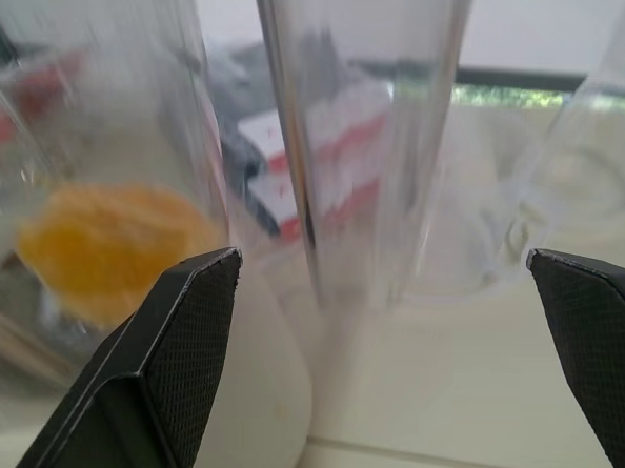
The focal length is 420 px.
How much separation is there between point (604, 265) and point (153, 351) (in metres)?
0.083

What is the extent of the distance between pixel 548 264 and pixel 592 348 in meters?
0.022

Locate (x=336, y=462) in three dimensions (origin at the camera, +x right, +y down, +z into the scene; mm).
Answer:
(13, 126, 226)

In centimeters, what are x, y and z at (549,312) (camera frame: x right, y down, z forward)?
(5.4, 1.8, 9.3)

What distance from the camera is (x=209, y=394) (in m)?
0.077

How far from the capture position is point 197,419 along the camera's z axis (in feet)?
0.235

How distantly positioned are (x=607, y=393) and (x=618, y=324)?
1.3 centimetres

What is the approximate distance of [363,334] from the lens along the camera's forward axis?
27.6 centimetres

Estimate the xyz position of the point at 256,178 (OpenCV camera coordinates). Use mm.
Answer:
(-43, -43, 320)

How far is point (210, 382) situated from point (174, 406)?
14 mm

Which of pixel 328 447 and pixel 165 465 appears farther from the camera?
pixel 328 447

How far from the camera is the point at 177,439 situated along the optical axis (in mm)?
65

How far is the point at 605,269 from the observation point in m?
0.077

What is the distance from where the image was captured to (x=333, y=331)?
27.8cm

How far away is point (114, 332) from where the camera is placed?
65mm

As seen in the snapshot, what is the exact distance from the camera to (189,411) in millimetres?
69

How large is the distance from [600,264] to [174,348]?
0.081m

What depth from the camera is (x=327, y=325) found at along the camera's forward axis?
281 mm

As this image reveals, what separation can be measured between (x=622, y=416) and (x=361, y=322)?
8.55 inches
